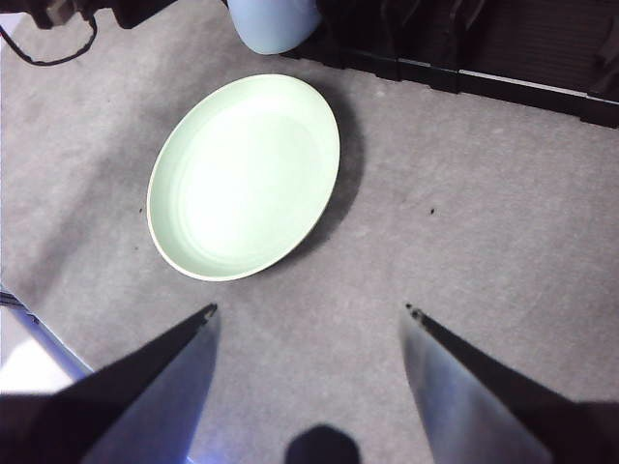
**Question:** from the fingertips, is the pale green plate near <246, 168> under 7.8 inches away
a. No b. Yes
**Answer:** a. No

